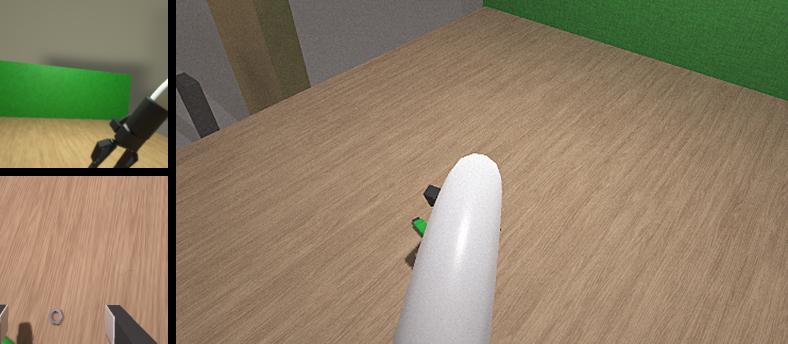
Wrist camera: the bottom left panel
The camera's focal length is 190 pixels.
distance from the nut seen at 52,316 to point 54,178? (Unit: m) Format: JSON
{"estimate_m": 0.133}

depth of the nut seen at 52,316
(Unit: m) Format: JSON
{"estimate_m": 0.144}

Report the depth value at point 40,297. (Unit: m) Format: JSON
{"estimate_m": 0.152}

Determine whether point 87,298 or point 54,178 is closer to the camera. Format: JSON
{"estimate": "point 87,298"}

How far does point 53,179 lie from the point of view of this shot? (Unit: m) Format: JSON
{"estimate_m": 0.185}

Can you tell how far point 16,261 is from the camera? (Unit: m) Format: JSON
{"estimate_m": 0.166}

What's the distance between point 16,261 and point 53,179? (Unit: m) Format: JSON
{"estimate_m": 0.093}

